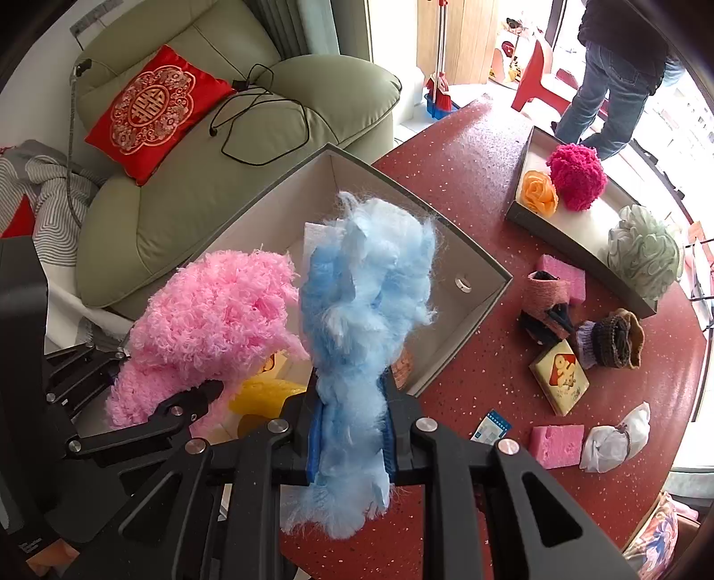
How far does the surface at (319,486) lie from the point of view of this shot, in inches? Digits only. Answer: 3.4
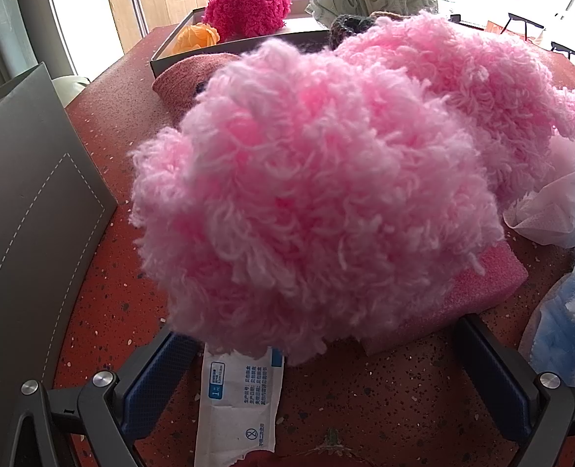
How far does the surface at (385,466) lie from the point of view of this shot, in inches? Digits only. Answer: 3.1
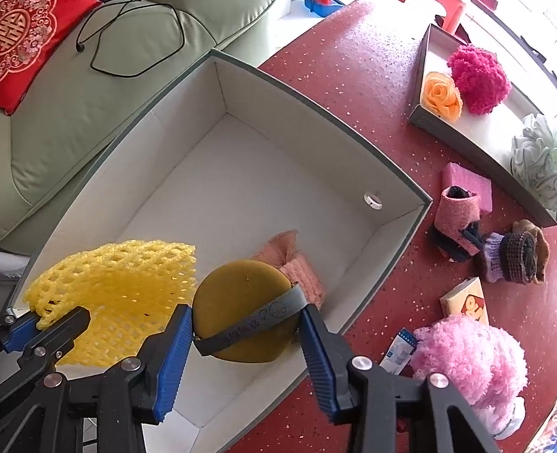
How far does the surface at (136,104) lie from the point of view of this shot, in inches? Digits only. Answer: 17.3
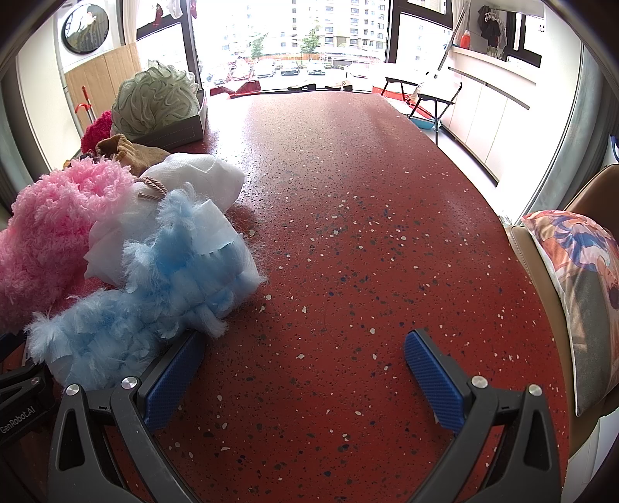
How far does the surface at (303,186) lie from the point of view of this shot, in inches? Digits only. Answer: 7.1
